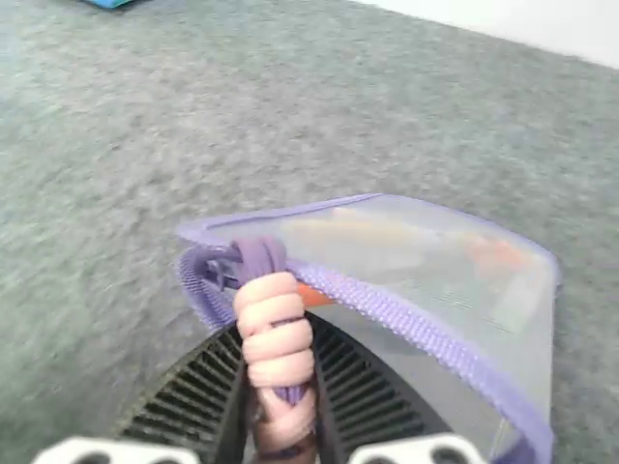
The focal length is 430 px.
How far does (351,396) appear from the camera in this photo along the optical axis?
92mm

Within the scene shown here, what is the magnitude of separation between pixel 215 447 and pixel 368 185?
0.877 ft

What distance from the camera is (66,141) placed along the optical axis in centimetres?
35.5

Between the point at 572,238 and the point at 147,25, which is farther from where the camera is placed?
the point at 147,25

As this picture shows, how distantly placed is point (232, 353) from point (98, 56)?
423mm

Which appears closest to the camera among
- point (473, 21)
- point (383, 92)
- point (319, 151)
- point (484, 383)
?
point (484, 383)

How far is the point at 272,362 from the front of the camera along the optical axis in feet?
0.33

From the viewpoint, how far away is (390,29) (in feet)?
1.48

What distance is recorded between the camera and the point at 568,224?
0.31 m

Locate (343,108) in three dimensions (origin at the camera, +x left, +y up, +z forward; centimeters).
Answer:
(-2.1, 10.8, 37.9)

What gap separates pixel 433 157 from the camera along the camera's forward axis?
13.58 inches

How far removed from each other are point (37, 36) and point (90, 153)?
20.4cm

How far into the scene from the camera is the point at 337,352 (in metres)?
0.11

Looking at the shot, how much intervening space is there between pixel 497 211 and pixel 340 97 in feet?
0.55

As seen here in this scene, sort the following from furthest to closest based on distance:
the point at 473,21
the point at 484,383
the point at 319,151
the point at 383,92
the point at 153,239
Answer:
the point at 473,21, the point at 383,92, the point at 319,151, the point at 153,239, the point at 484,383

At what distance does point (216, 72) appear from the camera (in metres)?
0.41

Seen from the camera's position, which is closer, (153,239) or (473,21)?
(153,239)

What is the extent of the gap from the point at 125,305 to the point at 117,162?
0.13m

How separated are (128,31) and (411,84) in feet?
0.97

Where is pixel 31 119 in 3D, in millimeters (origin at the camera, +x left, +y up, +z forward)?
(245, 96, 371)

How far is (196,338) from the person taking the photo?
25.7 cm

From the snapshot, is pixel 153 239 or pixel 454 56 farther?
pixel 454 56

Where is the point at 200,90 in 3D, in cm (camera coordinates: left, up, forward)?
(10.7, 12.8, 39.4)
